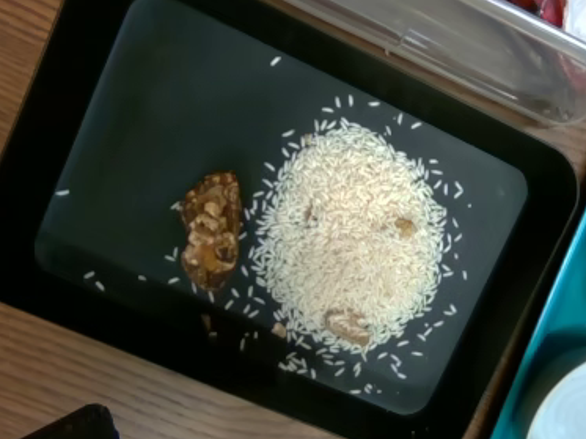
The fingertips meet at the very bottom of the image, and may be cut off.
| the rice near x=338, y=261 sideways correction (meters) | 0.014 to the left |
| forward distance from the jaw tips along the tool axis to the rice near x=338, y=261 (meters) | 0.188 |
